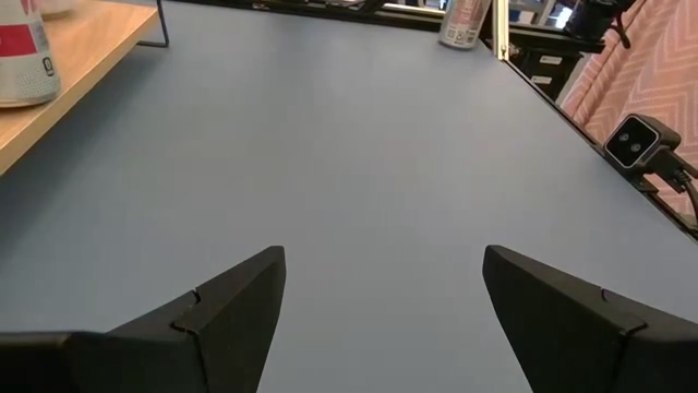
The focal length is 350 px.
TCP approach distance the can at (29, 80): 14 cm
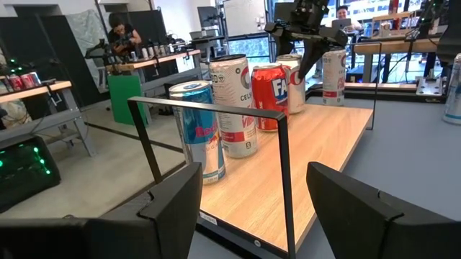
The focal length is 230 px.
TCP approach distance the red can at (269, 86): 33 cm
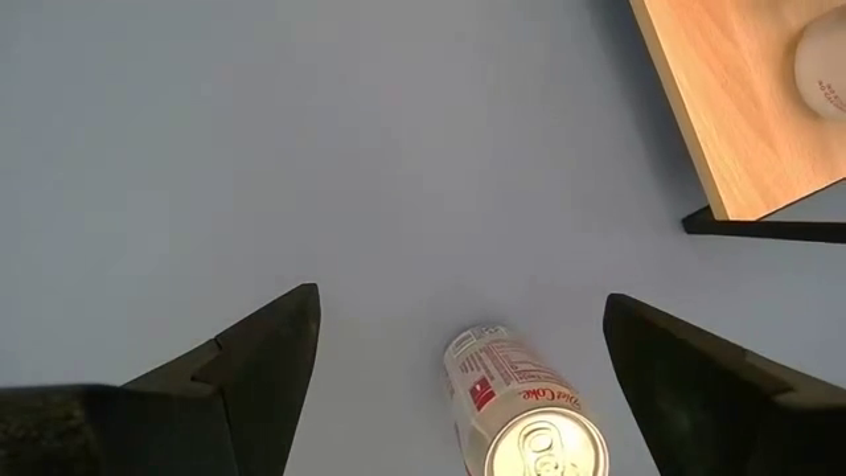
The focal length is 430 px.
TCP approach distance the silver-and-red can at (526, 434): 4 cm
